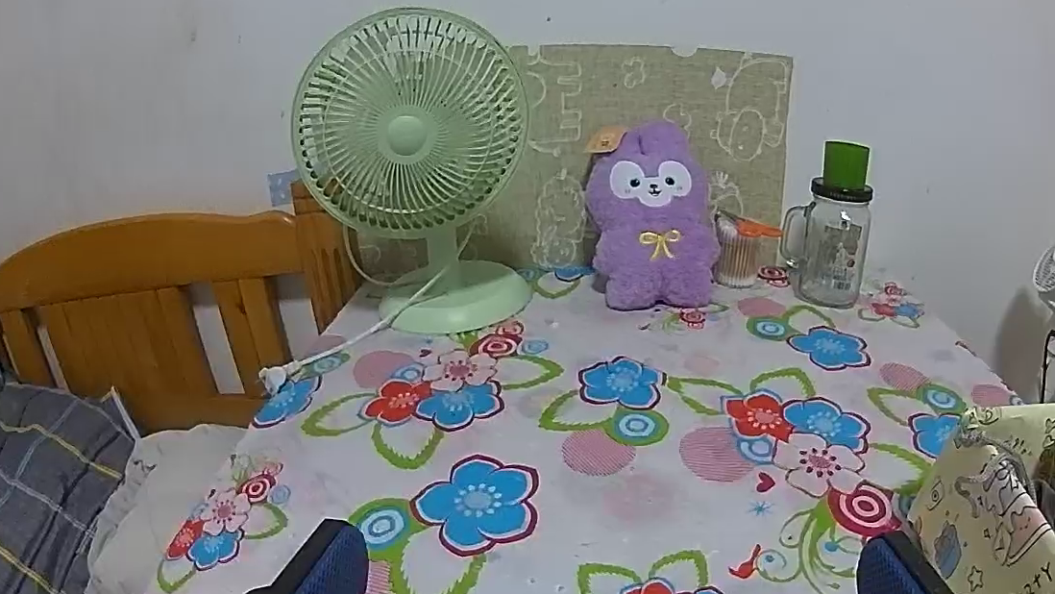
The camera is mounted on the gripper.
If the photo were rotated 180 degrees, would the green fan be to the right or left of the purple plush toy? Right.
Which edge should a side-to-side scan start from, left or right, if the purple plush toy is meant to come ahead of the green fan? Right.
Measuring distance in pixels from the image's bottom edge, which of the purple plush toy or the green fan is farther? The green fan.
